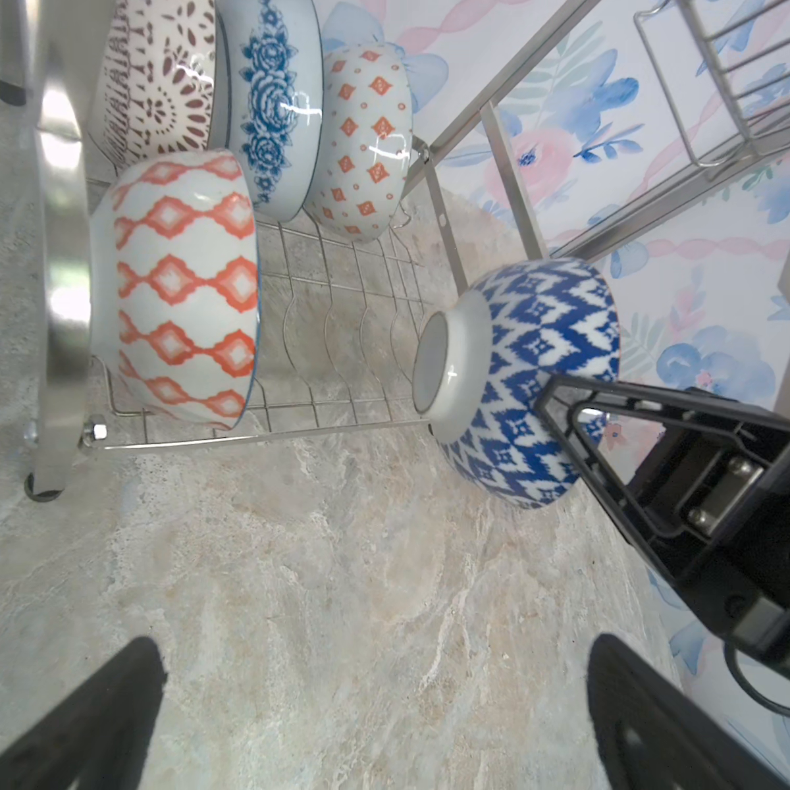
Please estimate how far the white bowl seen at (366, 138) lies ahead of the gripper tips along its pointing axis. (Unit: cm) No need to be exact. About 24 cm.
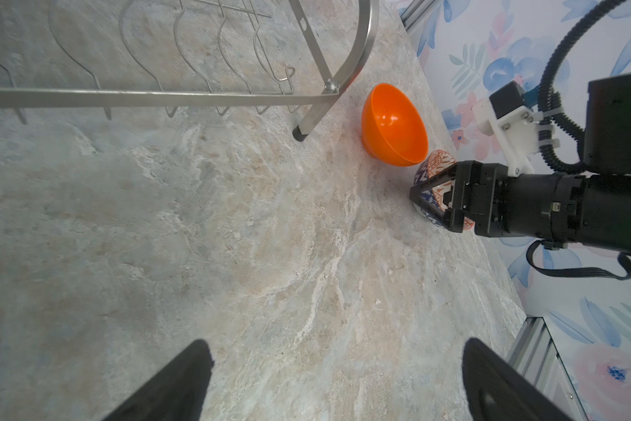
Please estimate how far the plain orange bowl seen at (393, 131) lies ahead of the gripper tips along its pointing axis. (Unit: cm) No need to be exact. About 33 cm.
